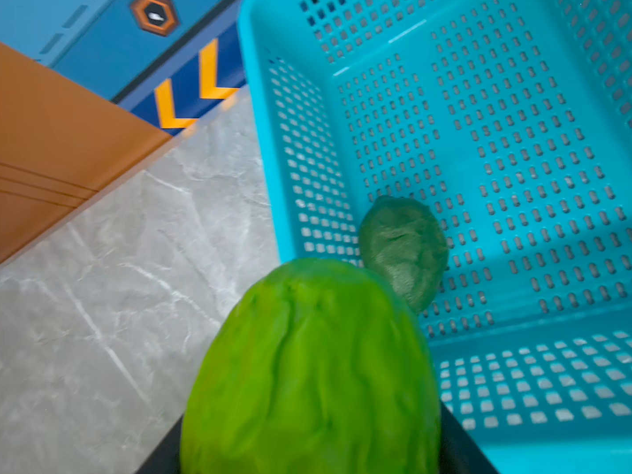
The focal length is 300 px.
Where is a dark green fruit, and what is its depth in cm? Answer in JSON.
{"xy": [404, 248], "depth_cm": 20.7}
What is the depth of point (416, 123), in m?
0.28
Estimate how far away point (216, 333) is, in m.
0.35
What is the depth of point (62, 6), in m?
0.29
